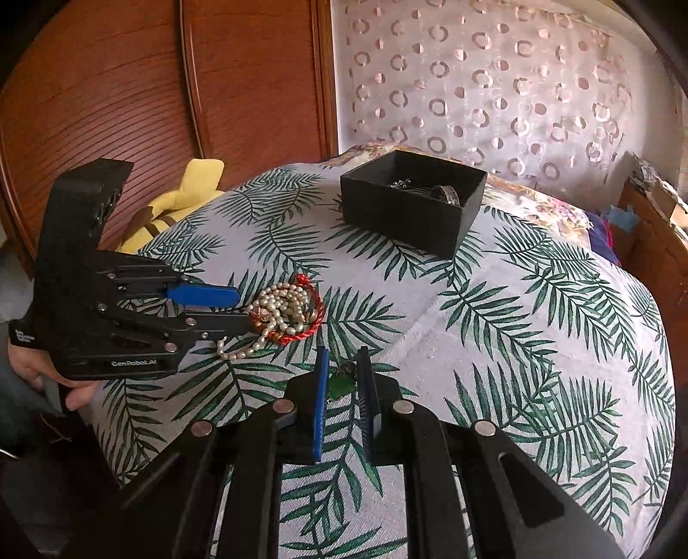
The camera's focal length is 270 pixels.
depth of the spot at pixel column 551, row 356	15.1 cm
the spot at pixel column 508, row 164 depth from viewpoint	155.7 cm
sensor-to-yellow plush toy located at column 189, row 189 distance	54.5 cm
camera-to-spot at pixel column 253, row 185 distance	40.4 cm
